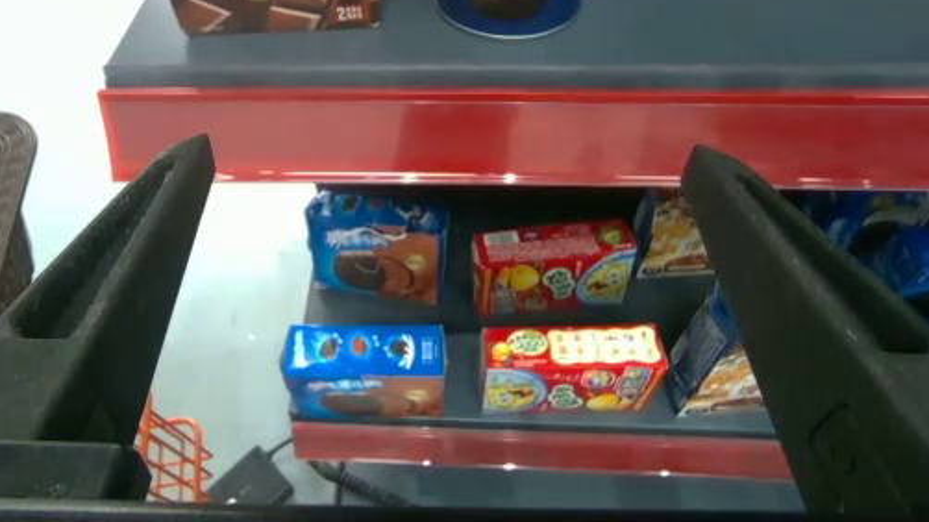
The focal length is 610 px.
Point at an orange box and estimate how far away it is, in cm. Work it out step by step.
Position in the image: (582, 367)
Endpoints: (484, 371), (667, 366)
Size in the image = √((667 − 484)² + (371 − 366)²) = 183 px
Real size ≈ 14.1 cm
Distance = focal length × real size ÷ size in the image = 610 × 14.1 ÷ 183 = 47.0 cm
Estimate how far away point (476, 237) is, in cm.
53.8
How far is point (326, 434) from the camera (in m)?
0.519
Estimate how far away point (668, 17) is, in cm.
25.1
